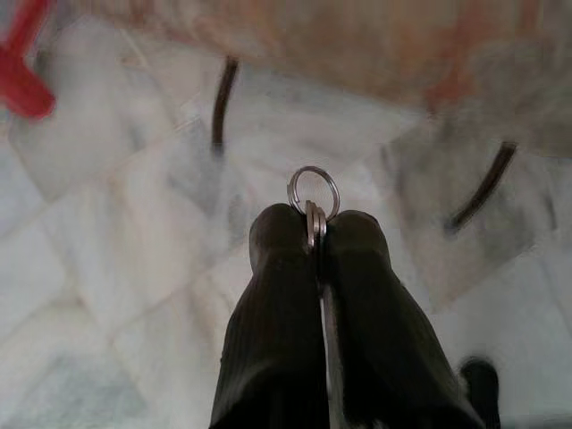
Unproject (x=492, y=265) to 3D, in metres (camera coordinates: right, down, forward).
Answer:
(0.366, 0.092, 0.645)

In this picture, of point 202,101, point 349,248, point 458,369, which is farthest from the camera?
point 202,101

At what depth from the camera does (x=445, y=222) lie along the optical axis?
0.66 m

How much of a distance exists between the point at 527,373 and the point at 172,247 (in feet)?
2.15

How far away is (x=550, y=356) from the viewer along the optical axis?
2.028 feet

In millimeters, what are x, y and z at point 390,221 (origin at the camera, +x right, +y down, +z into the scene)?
(186, 12, 663)

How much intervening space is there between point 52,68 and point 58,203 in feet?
1.09

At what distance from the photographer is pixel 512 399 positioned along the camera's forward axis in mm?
605

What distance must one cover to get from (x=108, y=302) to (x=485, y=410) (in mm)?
665

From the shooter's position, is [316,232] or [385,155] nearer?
[316,232]

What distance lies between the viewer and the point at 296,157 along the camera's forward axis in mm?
685

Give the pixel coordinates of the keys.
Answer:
(314, 198)

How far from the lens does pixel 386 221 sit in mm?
663

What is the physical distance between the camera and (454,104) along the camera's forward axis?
0.42 meters

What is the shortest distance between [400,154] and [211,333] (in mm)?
476

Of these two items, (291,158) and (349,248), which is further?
(291,158)

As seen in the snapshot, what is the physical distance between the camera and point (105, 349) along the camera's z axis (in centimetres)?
63.3

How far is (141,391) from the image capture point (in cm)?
61.9
